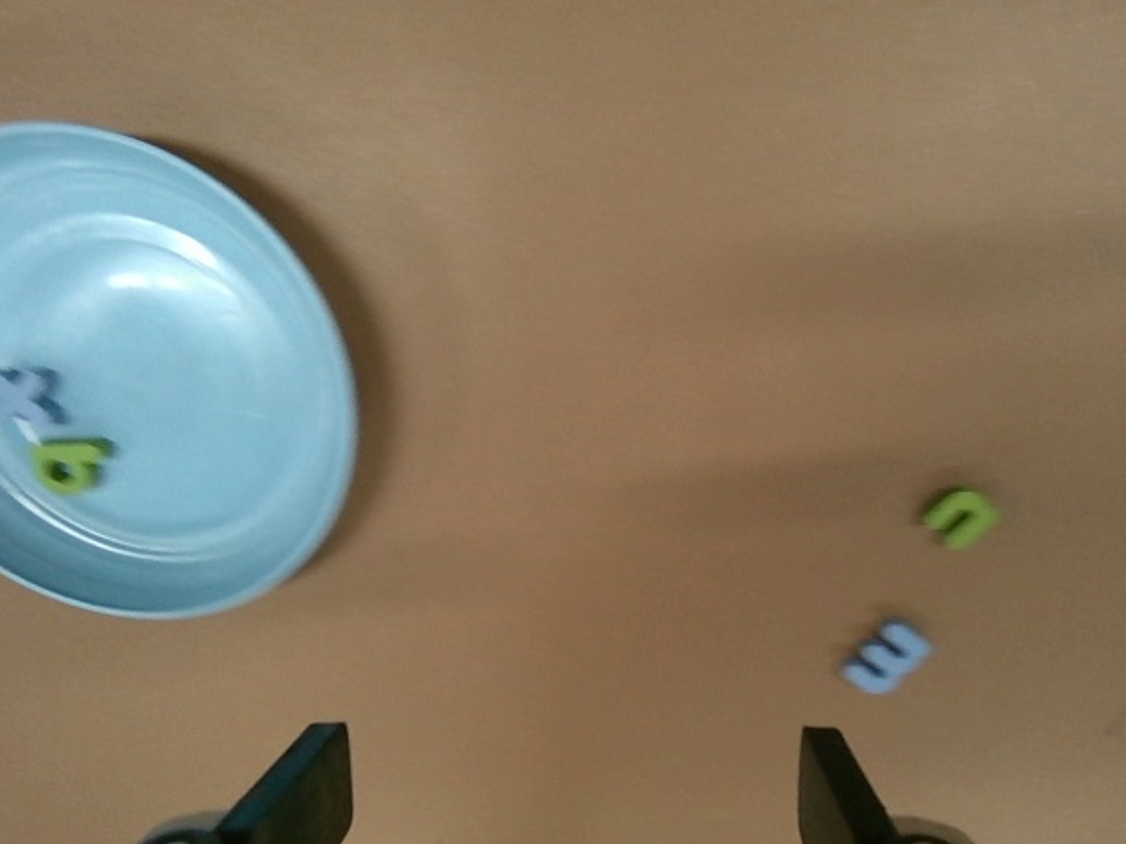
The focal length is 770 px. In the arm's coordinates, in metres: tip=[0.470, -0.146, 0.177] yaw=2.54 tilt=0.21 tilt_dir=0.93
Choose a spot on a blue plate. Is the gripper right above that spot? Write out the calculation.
Blue plate: pixel (205, 317)
Where the gripper would land: (601, 497)
Gap right in the image ≈ -0.161 m
Gap up in the image ≈ 0.083 m
Image right, in the arm's axes = (cos(yaw), sin(yaw)) = (cos(2.54), sin(2.54)) = (-0.824, 0.566)
Image up, in the arm's axes = (-sin(yaw), cos(yaw)) = (-0.566, -0.824)
Move = gap right × image right + gap up × image up = -0.161 × (-0.824, 0.566) + 0.083 × (-0.566, -0.824) = (0.086, -0.160) m
Target = tip + move = (0.470, -0.146) + (0.086, -0.160) = (0.556, -0.306) m
Distance to move = √(0.086² + (-0.160)²) = 0.182 m
Lined up (within 0.02 m)? 0.182 ≥ 0.02, so no
